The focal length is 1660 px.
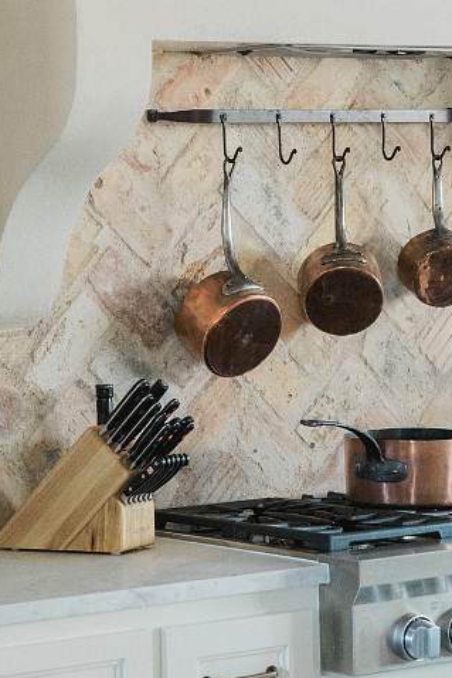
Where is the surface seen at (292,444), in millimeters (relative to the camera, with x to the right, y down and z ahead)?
(138, 218, 3468)

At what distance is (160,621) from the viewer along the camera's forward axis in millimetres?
2651

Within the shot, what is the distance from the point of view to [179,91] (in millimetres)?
3294

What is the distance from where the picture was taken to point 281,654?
276 centimetres

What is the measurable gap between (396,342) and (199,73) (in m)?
0.74

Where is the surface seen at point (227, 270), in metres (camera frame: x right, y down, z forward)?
(0.00, -0.14, 3.32)

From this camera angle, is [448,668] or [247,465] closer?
[448,668]

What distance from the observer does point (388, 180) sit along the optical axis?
3557mm

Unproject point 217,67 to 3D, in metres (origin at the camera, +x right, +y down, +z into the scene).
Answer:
(-0.02, -0.55, 3.33)

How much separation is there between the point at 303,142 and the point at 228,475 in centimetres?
71

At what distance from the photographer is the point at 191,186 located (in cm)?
332

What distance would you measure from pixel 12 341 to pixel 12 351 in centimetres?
2

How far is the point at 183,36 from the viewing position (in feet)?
9.14

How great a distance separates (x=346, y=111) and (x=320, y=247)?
29cm

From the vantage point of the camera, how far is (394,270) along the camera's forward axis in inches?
140

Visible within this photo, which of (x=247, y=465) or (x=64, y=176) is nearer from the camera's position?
(x=64, y=176)

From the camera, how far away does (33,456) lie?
10.4 ft

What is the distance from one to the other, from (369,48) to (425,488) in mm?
837

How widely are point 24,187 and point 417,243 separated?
40.4 inches

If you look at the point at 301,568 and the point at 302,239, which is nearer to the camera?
the point at 301,568

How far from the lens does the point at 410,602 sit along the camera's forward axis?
2.82m
